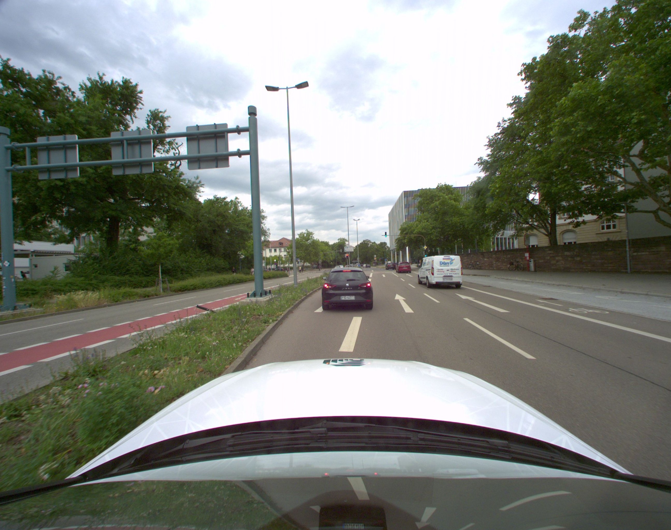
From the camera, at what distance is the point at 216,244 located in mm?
34406

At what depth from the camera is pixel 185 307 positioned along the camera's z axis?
11.1 meters

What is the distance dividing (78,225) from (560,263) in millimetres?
40167

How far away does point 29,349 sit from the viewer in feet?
18.2

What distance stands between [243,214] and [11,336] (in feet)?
149

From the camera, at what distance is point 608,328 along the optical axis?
5639 millimetres

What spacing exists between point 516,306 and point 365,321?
5687 millimetres

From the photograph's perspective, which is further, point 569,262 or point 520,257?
point 520,257

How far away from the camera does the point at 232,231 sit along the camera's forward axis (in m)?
37.6

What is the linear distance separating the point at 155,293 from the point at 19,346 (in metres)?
11.9

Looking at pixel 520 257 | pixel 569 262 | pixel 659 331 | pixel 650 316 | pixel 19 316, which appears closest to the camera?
pixel 659 331

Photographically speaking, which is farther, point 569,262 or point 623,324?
point 569,262

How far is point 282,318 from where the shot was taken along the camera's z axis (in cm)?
697

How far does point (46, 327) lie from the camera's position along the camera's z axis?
27.5 feet

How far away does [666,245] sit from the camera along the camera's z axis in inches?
575

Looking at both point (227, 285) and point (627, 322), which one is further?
point (227, 285)

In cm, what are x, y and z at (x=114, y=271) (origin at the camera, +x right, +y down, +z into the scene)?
(-1897, 68, 2106)

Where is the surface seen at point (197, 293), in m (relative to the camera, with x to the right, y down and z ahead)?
(-10.36, 2.16, 18.24)

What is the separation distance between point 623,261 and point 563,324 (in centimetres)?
1709

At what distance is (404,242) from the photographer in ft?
155

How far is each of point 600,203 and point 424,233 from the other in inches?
1028

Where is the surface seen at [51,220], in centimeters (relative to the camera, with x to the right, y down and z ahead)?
(-2713, -402, 2359)

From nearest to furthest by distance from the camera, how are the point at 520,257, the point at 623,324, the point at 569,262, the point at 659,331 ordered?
the point at 659,331, the point at 623,324, the point at 569,262, the point at 520,257
